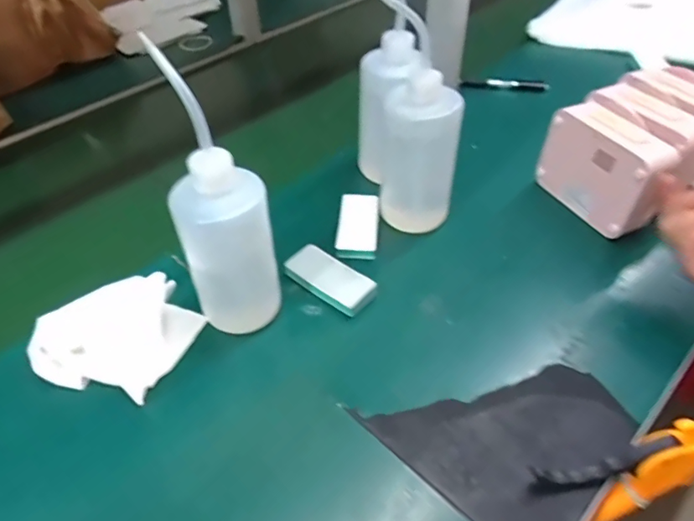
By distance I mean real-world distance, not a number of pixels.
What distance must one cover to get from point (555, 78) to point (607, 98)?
17.62 inches

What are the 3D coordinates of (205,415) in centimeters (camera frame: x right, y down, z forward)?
(-12.1, 13.3, 42.7)

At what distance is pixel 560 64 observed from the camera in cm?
94.2

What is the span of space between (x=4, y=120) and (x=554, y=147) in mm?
778

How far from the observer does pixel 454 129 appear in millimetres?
497

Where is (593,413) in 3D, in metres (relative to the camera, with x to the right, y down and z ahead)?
(0.194, 0.121, 0.409)

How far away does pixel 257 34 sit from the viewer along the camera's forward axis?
3.188ft

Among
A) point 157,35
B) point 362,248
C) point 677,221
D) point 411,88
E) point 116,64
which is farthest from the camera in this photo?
point 157,35

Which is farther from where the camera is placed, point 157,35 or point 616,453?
point 157,35

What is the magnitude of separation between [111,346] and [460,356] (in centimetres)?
31.9

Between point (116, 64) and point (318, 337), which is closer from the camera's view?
point (318, 337)

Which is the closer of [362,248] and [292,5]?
[362,248]

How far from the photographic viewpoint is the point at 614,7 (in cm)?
104.3

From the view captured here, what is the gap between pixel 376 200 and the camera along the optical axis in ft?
1.92

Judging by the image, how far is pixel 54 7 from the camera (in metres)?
0.81

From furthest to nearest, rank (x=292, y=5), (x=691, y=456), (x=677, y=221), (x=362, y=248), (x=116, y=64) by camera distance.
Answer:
(x=292, y=5) > (x=116, y=64) > (x=362, y=248) > (x=677, y=221) > (x=691, y=456)

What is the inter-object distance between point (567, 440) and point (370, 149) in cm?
34.7

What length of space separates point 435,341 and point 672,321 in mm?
249

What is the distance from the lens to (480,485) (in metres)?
0.37

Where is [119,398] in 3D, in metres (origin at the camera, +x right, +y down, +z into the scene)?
(-0.192, 0.116, 0.418)

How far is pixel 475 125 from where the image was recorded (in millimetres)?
805

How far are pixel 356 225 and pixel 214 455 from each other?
273mm

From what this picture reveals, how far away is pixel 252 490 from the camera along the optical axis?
0.41 meters
